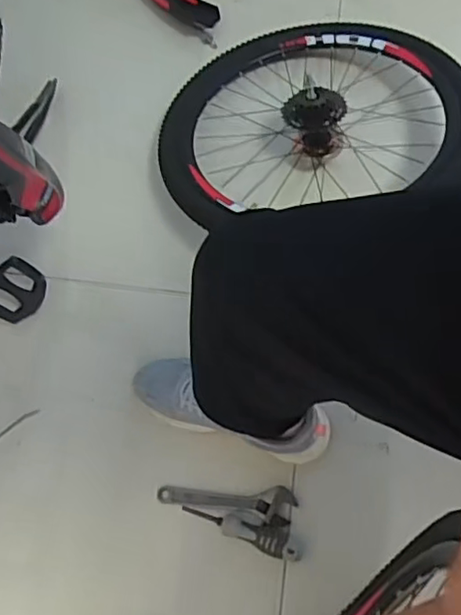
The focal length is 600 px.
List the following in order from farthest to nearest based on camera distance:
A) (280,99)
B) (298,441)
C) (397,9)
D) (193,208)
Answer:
1. (397,9)
2. (280,99)
3. (193,208)
4. (298,441)

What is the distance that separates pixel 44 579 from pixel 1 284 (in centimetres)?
41.2

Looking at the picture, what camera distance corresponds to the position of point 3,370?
94.5 centimetres

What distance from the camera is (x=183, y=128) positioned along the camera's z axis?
39.24 inches

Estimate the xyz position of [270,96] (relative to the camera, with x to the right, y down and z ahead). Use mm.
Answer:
(69, -368, 1021)

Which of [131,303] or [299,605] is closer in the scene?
[299,605]

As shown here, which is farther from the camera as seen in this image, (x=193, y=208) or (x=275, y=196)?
(x=275, y=196)

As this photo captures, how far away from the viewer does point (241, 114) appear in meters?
1.015

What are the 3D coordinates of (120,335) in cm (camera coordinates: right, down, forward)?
(-17.5, 4.3, 98.0)

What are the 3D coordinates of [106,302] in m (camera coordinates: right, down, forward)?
(-0.196, -0.010, 0.970)

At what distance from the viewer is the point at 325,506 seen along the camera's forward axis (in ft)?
2.799

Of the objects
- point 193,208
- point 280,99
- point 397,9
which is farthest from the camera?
point 397,9

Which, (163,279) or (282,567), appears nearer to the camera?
(282,567)

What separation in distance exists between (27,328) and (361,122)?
0.621 metres

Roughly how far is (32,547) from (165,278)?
1.372 feet

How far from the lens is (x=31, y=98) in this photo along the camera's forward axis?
1.039 m

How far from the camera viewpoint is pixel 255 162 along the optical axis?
0.967m

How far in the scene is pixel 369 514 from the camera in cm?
84.7

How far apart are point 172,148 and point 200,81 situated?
166 mm

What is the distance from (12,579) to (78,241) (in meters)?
0.470

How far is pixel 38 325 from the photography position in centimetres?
95.8

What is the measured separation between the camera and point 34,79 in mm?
1058

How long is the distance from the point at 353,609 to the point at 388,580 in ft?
0.224
